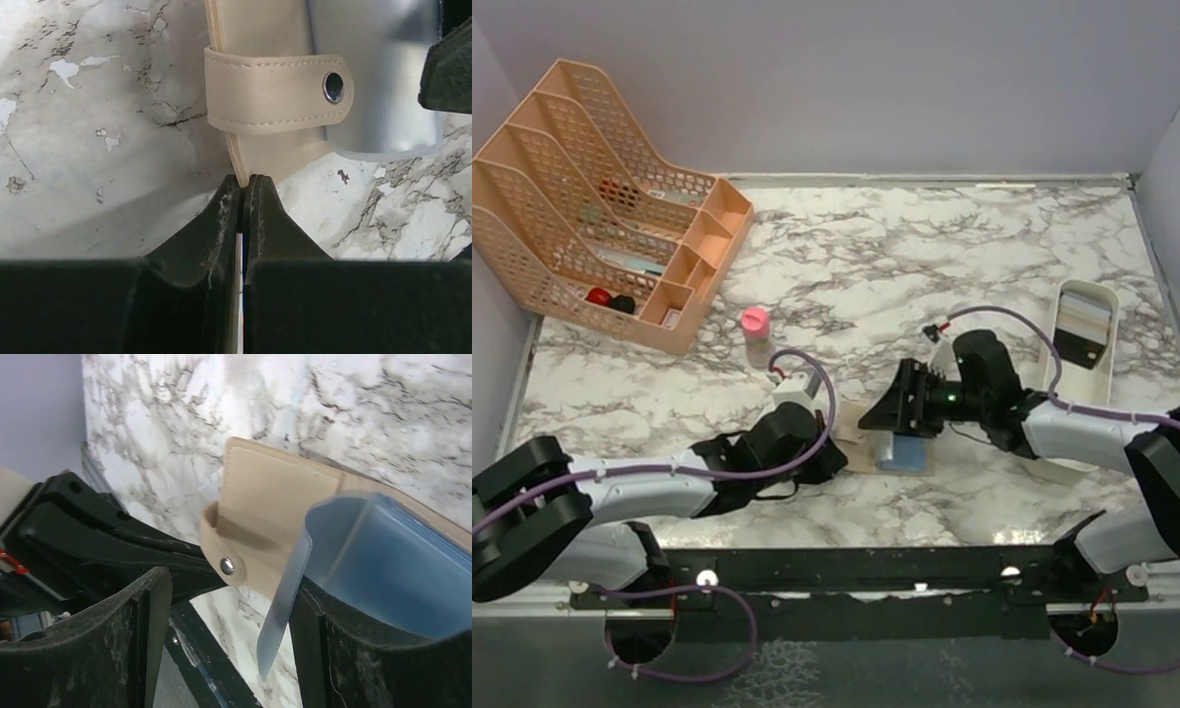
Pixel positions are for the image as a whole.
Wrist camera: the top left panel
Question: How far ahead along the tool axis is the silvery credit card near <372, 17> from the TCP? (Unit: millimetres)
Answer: 25

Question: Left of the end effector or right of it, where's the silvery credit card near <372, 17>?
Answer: right

